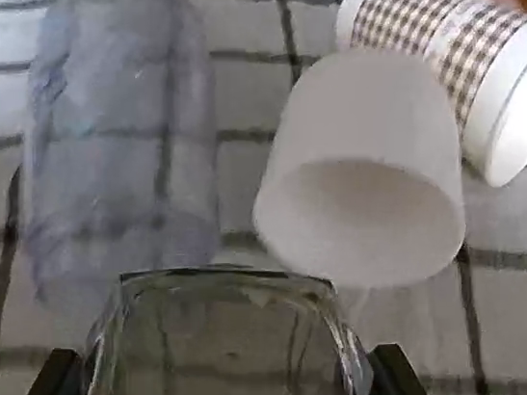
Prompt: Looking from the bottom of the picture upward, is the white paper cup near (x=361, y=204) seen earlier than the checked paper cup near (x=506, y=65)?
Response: yes

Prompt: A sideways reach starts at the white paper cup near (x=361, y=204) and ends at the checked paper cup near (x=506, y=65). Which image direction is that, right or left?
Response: right

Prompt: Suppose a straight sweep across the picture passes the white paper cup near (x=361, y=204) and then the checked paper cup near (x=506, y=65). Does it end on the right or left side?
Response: right

